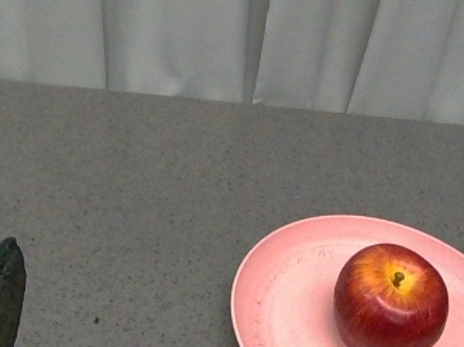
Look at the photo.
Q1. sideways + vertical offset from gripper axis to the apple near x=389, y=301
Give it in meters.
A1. Move 0.118 meters right and 0.210 meters down.

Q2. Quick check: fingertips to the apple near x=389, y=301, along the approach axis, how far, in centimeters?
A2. Looks like 20.4 centimeters.

